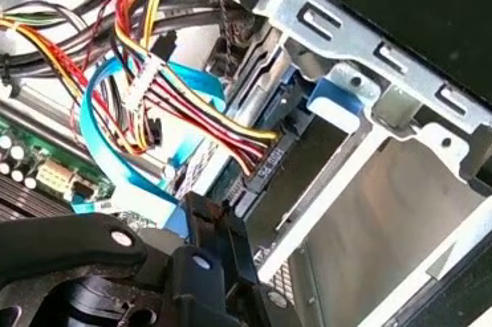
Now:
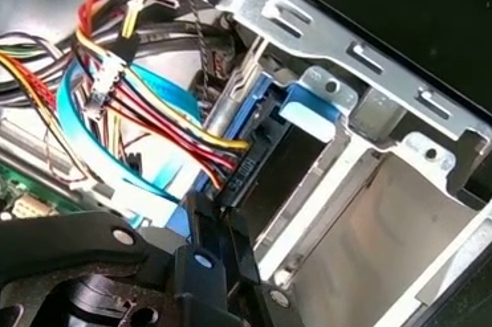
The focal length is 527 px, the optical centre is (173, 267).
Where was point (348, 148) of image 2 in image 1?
[369, 136]
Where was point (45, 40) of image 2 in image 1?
[65, 7]
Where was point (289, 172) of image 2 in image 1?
[313, 157]
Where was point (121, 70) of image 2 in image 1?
[160, 69]
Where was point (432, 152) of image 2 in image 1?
[448, 141]
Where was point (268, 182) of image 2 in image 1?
[293, 166]
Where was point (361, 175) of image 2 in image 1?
hidden
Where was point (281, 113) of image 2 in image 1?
[309, 106]
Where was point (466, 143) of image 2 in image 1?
[479, 136]
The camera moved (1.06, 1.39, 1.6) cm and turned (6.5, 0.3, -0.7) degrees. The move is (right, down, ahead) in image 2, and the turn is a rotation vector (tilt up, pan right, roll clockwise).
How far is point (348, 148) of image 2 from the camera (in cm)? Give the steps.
Same point in image 1: (369, 136)
Lens distortion: small
With the camera's turn undone = (369, 136) rotated by (-6.5, -0.3, 0.7) degrees = (363, 200)
Disparity in y = 200 - 148 = 52 px
Pixels from centre = 200 - 267 = -67 px
Depth = (focal length · move down - pixels from centre · move ahead) / disparity = (527 · 1.39 - (-67) · 1.6) / 52 = (732.53 - (-107.2)) / 52 = 839.73 / 52 = 16.1 cm
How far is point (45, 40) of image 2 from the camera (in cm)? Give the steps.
Same point in image 1: (65, 7)
Lens distortion: small
With the camera's turn undone = (65, 7) rotated by (-6.5, -0.3, 0.7) degrees = (70, 76)
Disparity in y = 76 - 40 = 36 px
Pixels from centre = 76 - 267 = -191 px
Depth = (focal length · move down - pixels from centre · move ahead) / disparity = (527 · 1.39 - (-191) · 1.6) / 36 = (732.53 - (-305.6)) / 36 = 1038.13 / 36 = 28.8 cm
